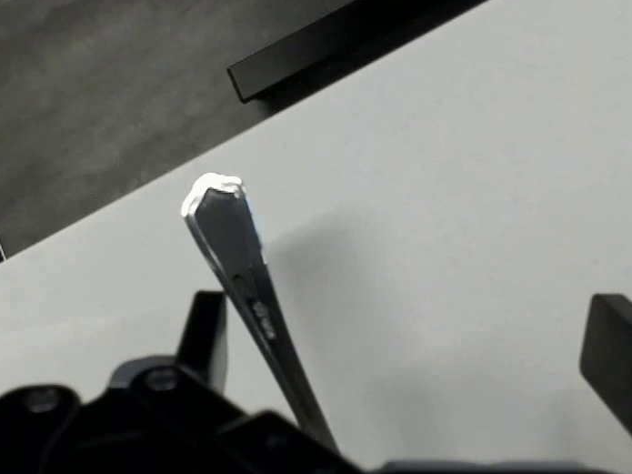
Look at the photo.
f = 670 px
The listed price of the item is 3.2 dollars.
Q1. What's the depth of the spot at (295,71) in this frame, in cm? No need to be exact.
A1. 107 cm

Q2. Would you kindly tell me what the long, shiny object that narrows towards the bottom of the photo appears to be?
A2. It appears to be a metal utensil, seen from its handle end.

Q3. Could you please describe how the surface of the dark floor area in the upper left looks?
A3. Mottled grey

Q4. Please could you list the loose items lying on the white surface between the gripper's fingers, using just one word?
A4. Utensil

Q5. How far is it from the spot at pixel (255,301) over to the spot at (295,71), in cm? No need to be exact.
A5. 93 cm

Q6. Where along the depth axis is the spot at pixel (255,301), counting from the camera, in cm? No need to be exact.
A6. 18 cm

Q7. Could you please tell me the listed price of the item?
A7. 3.2 dollars

